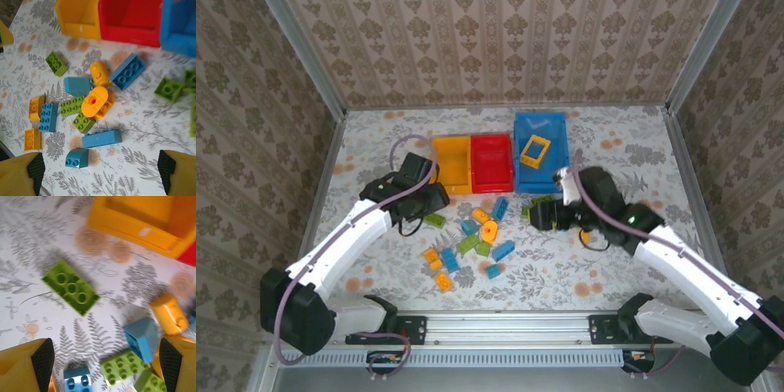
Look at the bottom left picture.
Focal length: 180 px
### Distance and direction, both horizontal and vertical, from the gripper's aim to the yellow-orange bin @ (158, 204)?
The offset is 7.3 cm right and 5.6 cm up.

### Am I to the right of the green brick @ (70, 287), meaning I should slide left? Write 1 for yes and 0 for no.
1

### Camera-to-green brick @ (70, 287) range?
Roughly 20.7 cm.

